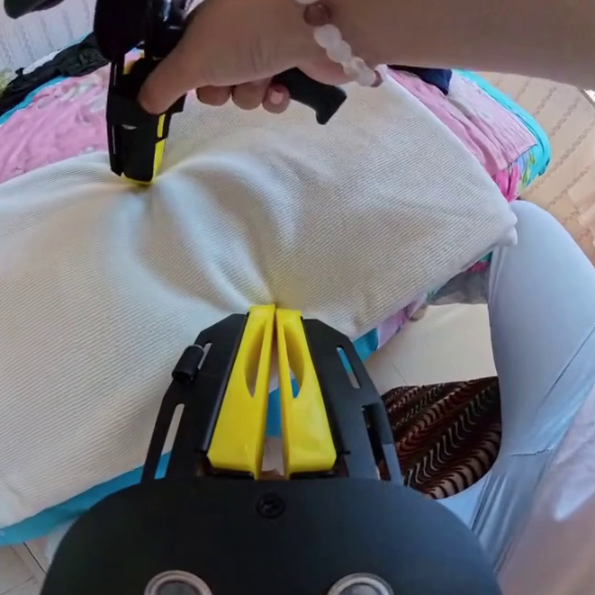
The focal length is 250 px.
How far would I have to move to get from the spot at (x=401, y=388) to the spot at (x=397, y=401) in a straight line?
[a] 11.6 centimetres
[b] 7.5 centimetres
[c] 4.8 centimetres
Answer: b
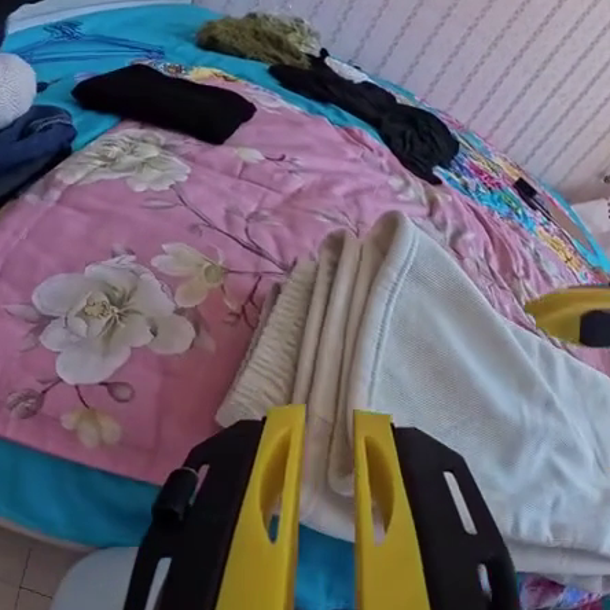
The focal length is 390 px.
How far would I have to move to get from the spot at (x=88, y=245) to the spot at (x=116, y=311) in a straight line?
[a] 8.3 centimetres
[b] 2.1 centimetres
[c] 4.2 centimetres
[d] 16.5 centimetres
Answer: a
